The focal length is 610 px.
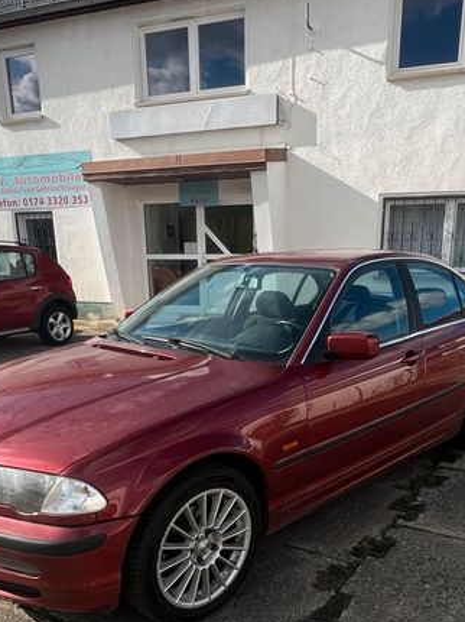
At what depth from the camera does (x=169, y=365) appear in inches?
125

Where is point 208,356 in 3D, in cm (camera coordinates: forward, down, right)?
(328, 26, -12)

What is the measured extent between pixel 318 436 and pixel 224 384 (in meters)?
0.59

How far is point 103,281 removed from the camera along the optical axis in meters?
12.5

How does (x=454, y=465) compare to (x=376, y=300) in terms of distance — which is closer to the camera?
(x=376, y=300)

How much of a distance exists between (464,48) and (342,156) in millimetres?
2185

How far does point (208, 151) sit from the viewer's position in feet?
36.8

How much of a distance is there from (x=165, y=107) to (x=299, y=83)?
239 cm

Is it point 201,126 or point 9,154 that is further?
point 9,154

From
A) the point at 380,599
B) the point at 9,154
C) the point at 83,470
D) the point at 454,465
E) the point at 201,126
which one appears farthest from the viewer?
the point at 9,154

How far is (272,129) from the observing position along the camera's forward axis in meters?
10.7

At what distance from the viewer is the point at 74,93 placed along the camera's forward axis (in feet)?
40.9

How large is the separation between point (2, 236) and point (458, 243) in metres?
9.24

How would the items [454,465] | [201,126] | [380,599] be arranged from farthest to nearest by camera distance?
[201,126] > [454,465] > [380,599]

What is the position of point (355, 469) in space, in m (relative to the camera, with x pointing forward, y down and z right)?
(3.38, 0.91, 0.71)

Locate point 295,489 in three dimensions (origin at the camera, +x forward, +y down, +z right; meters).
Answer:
(3.02, 0.92, 0.32)

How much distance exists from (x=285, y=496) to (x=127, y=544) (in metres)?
0.93

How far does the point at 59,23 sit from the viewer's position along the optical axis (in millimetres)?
12518

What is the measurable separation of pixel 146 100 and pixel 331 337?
31.9 feet

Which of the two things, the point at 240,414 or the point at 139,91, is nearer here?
the point at 240,414

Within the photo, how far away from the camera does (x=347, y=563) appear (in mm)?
3083

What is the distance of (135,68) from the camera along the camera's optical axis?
11904 millimetres

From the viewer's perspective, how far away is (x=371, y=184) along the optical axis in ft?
33.0
